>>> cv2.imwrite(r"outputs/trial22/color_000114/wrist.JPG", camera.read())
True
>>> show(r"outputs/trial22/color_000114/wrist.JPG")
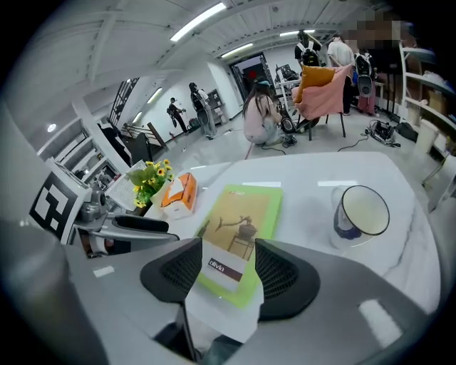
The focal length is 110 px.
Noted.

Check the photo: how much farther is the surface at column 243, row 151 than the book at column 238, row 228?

approx. 49 inches

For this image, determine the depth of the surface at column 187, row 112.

approx. 154 inches

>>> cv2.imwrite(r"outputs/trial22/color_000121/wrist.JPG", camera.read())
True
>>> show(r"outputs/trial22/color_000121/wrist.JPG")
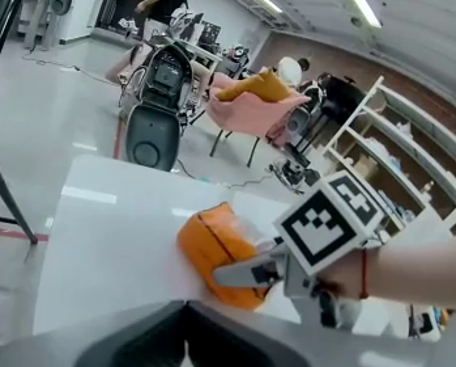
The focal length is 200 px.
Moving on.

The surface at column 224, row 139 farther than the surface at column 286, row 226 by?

approx. 81 inches

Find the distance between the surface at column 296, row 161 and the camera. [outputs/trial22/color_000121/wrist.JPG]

approx. 143 inches

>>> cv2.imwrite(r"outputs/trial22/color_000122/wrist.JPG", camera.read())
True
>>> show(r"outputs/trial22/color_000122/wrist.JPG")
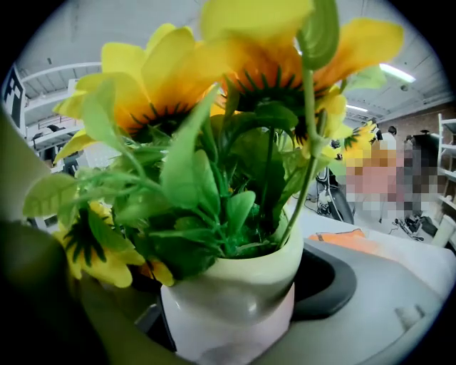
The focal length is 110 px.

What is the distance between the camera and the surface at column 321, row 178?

approx. 35 inches

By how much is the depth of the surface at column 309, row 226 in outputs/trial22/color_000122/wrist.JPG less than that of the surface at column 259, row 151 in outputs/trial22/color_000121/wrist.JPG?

77 inches

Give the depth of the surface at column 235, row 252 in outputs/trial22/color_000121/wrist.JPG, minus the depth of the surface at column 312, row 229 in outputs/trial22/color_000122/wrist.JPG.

-18 inches

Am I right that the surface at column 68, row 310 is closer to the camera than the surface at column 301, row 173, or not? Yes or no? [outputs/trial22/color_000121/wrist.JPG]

yes

